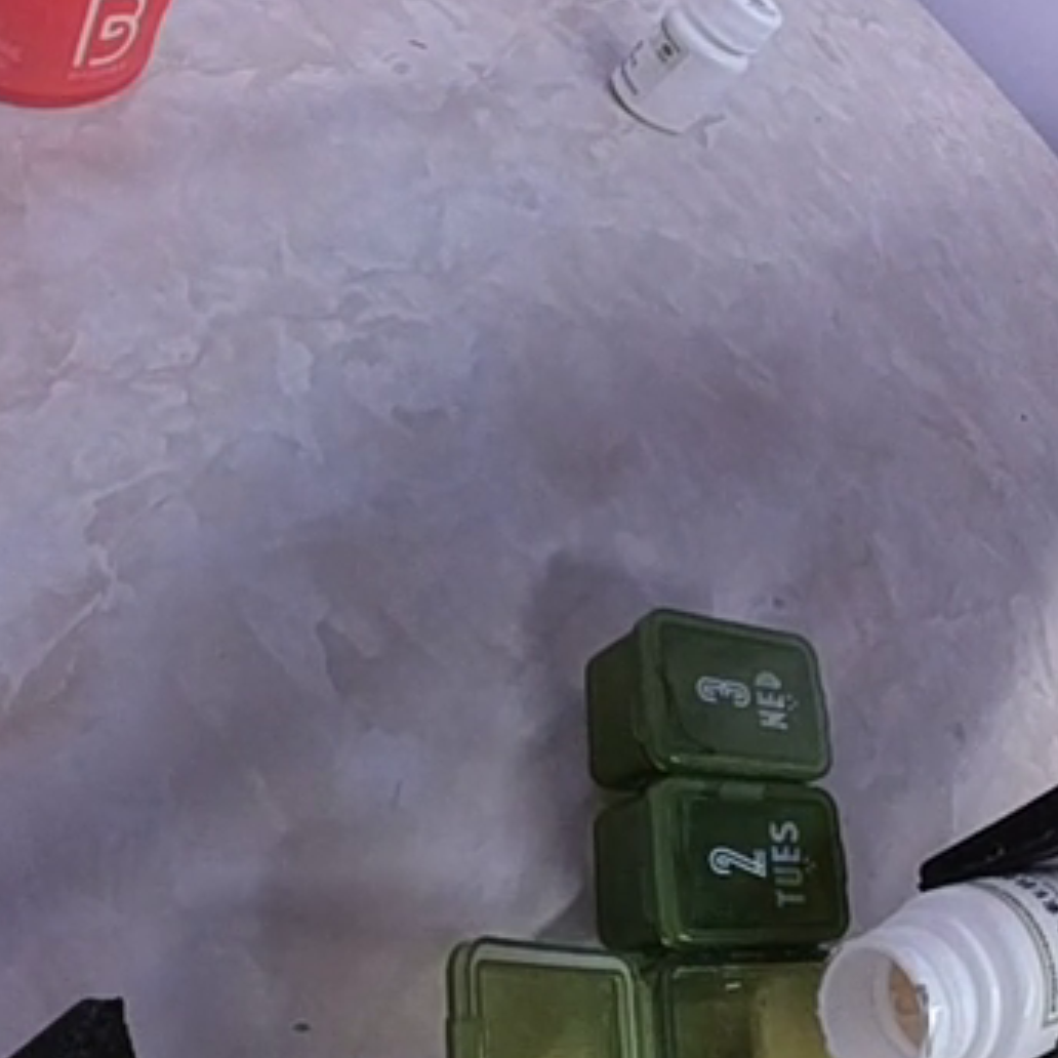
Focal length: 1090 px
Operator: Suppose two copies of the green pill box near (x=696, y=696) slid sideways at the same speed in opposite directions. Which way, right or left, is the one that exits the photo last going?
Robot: Left.
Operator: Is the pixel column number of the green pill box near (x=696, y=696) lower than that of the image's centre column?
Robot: No.
